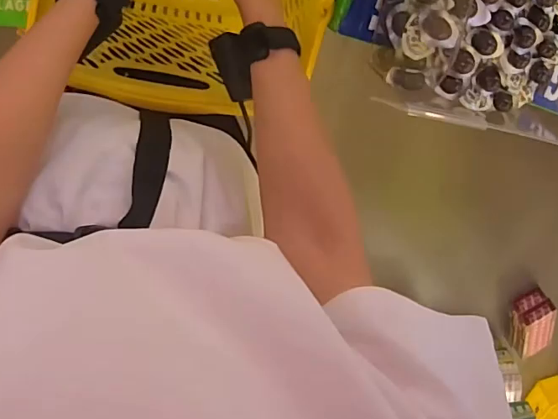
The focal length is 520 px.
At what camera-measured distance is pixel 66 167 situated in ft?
1.22

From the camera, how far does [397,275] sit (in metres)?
2.44

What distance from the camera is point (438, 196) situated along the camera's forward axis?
2.28 m

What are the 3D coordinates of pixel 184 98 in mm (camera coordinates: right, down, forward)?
(-101, -119, 541)

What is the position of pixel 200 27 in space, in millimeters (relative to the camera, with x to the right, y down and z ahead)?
(-105, -256, 691)

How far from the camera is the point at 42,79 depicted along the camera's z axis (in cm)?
33.8

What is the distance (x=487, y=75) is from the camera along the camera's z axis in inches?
19.54

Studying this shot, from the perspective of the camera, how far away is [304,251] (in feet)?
1.32

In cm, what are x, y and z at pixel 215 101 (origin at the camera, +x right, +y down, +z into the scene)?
(-6.9, -11.9, 56.1)

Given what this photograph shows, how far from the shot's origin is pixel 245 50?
1.525ft

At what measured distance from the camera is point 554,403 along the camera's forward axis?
2.70 m

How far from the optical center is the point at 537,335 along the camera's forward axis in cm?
217.4
